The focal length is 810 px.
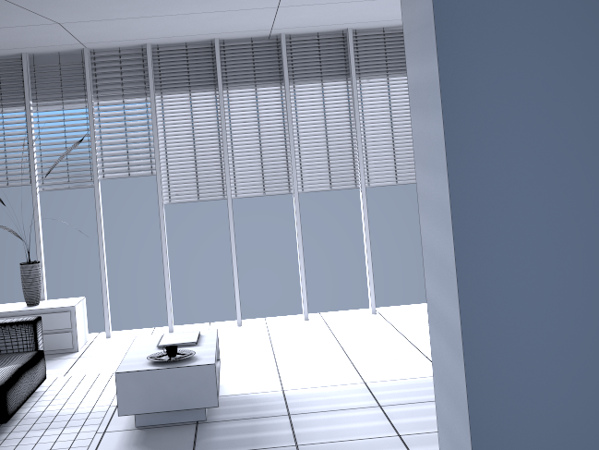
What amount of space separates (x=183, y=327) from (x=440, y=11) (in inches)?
270

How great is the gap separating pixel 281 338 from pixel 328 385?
1.83 m

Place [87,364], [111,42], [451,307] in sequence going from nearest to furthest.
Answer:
[451,307] < [87,364] < [111,42]

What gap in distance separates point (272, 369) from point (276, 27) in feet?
11.4

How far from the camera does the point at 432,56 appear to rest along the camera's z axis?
2132 millimetres

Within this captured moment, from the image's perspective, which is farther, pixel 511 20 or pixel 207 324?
pixel 207 324

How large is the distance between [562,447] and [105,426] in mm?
3664

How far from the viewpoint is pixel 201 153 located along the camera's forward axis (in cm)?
866

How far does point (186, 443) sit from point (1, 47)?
4.79m

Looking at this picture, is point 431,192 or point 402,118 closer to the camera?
point 431,192

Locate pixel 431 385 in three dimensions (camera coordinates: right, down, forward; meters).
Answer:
(0.93, 1.12, 5.92)

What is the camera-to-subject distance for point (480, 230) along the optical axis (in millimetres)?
2492

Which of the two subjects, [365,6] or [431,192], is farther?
[365,6]

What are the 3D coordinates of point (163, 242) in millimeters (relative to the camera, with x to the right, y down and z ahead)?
(-1429, 182, 8551)

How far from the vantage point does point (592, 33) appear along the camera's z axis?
2484mm

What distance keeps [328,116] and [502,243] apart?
639 centimetres

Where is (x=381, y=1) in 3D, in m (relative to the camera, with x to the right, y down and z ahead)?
(0.75, -2.03, 7.29)

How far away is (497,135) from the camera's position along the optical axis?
2.48m

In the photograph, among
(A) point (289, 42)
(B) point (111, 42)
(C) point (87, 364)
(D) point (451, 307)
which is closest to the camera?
(D) point (451, 307)

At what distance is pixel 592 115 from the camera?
8.20ft

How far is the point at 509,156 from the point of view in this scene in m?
2.49

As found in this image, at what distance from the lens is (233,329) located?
8.53m

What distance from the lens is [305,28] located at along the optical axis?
8354 millimetres
